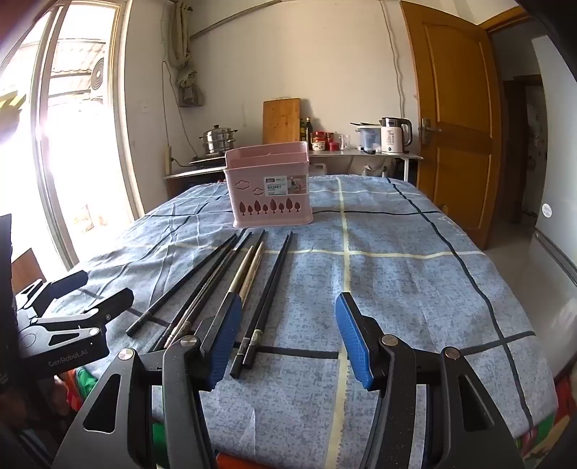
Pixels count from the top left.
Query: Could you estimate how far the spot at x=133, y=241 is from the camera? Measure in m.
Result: Roughly 0.397 m.
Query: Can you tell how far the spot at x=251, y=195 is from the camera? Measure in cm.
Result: Roughly 37.7 cm.
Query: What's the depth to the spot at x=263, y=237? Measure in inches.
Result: Roughly 13.8 in.
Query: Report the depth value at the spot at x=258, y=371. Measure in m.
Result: Roughly 0.151 m.
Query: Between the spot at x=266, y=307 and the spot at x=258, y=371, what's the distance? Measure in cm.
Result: Roughly 7.1 cm.
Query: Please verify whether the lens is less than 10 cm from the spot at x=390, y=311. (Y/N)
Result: N.
